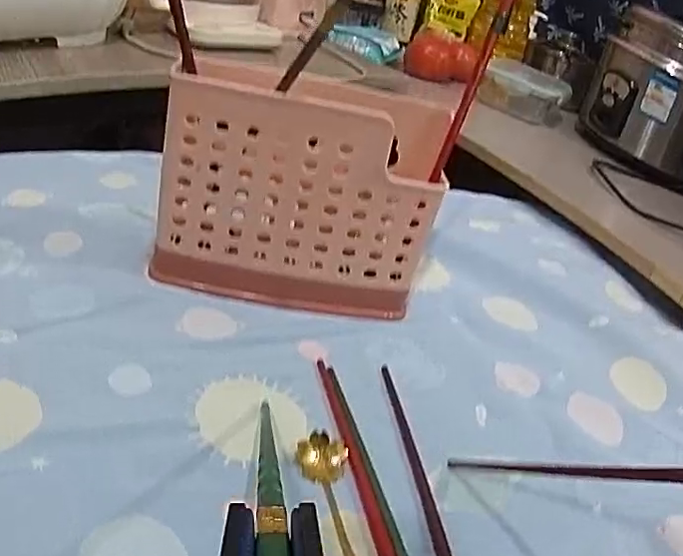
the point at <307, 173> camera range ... 37.6 cm
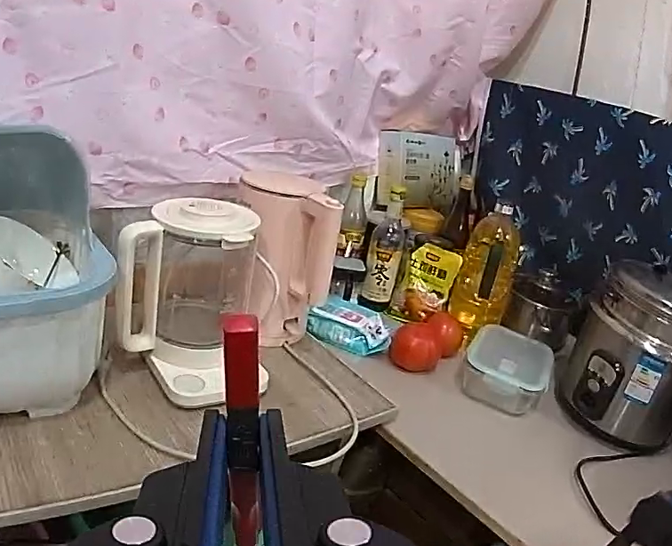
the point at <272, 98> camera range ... 87.7 cm
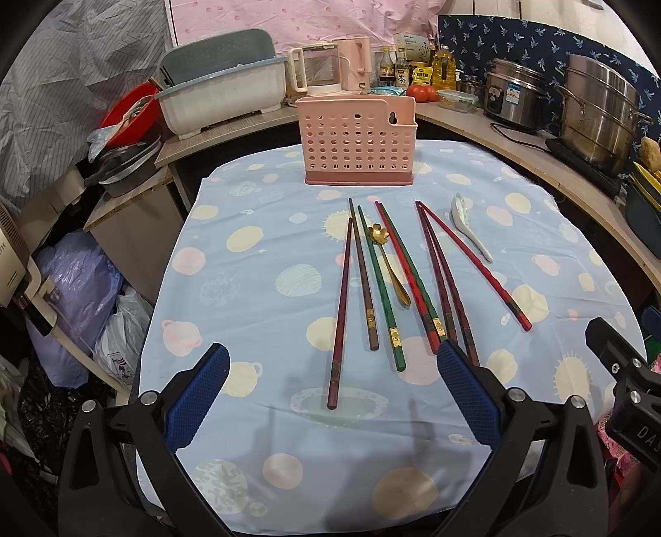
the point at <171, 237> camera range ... 70.8 cm
